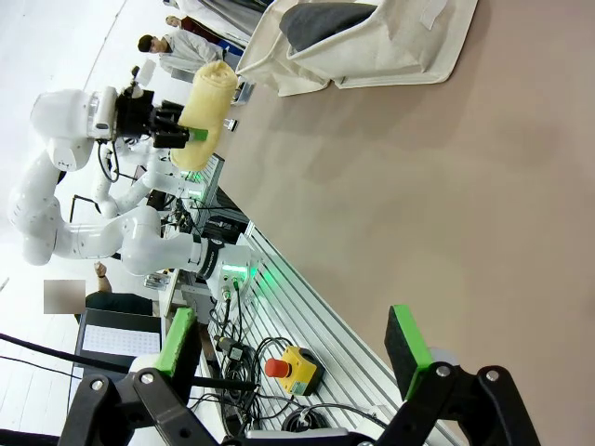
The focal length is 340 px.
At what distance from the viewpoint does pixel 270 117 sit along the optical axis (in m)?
0.865

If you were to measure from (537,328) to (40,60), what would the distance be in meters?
5.713

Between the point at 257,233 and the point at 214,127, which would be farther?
the point at 257,233

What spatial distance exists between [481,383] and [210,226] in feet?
6.985

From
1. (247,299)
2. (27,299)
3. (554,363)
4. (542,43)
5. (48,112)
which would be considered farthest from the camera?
(27,299)

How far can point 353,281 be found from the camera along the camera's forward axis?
41.9cm

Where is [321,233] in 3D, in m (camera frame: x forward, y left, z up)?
(0.510, -0.034, -0.005)

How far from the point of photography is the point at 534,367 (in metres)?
0.203

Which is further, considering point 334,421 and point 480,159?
point 334,421

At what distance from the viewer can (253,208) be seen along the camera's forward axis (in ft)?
2.544

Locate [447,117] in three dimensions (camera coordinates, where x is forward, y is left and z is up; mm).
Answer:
(349, -172, 130)

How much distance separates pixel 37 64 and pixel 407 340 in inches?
222.25

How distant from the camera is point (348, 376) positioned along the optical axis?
57.4 cm

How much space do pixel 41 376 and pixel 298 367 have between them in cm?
294.0

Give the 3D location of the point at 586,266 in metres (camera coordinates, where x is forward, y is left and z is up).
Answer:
(0.188, -0.218, -0.027)

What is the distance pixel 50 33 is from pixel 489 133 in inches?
223.52

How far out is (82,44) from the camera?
3.714 metres

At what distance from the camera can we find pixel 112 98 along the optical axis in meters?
0.479

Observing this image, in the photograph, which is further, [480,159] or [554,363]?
[480,159]

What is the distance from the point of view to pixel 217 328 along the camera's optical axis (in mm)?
1133

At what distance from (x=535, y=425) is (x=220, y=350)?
982 millimetres

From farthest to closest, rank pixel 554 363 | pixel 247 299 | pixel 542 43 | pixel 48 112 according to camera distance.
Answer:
pixel 247 299, pixel 48 112, pixel 542 43, pixel 554 363

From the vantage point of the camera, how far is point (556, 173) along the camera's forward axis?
0.225m
